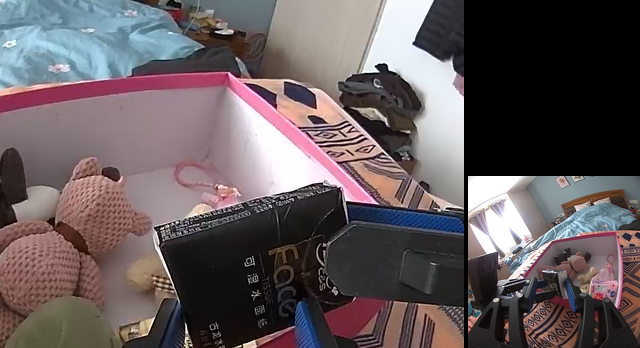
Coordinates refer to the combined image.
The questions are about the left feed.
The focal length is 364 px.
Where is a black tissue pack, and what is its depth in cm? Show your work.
Pixel: (252, 265)
Opposite edges: (244, 201), (282, 329)
Apparent size = sqrt((282 - 244)^2 + (329 - 201)^2) = 134 px
True size: about 4.7 cm
Depth = focal length * true size / apparent size = 364 * 4.7 / 134 = 12.8 cm
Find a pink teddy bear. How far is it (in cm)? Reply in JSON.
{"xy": [33, 260], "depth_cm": 17.9}
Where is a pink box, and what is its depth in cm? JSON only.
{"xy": [99, 89], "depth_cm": 25.5}
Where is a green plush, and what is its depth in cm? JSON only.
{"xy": [51, 342], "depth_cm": 14.9}
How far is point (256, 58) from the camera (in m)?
2.302
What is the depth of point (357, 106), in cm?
147.8
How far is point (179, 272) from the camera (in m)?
0.116
